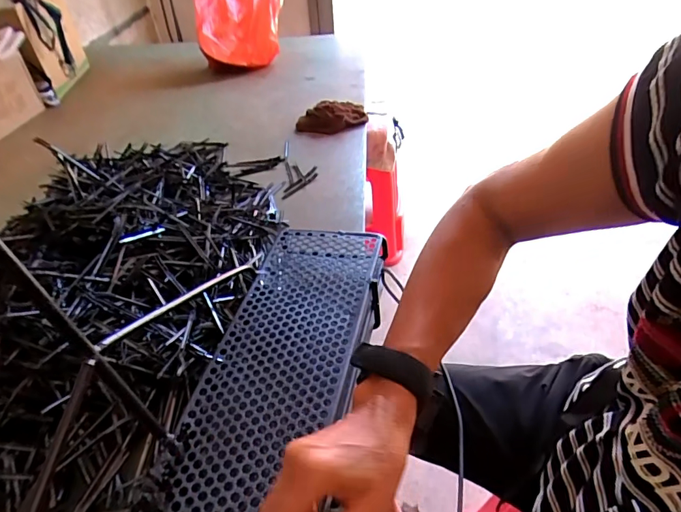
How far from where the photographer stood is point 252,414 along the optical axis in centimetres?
41.0

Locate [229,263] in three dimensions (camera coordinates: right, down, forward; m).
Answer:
(-0.151, 0.010, 0.599)

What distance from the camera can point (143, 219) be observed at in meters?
0.60

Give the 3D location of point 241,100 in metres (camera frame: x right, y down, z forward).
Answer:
(-0.231, -0.360, 1.024)

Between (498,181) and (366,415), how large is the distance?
0.692 feet

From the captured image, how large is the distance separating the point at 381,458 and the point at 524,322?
1091 mm

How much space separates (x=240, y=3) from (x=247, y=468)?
112.5 cm

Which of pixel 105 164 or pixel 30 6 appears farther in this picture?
pixel 30 6

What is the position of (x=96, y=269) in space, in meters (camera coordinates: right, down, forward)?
(-0.297, 0.016, 0.538)

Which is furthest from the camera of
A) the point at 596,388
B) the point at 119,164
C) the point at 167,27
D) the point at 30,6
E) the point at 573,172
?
the point at 167,27

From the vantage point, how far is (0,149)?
92.0 centimetres

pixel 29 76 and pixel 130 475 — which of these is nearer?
pixel 130 475

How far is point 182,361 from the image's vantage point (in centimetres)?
49.8

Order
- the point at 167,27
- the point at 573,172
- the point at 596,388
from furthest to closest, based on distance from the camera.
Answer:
1. the point at 167,27
2. the point at 596,388
3. the point at 573,172

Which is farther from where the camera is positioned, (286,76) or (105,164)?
(286,76)

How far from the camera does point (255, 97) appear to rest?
3.510 feet

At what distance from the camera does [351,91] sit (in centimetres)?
106.4

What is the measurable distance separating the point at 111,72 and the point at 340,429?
4.447ft

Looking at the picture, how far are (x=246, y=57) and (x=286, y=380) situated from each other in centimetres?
96.5

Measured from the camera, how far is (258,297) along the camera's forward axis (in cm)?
51.5

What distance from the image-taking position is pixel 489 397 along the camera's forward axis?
53.0 centimetres

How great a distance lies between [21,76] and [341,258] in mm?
964

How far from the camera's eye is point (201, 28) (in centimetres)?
111.8
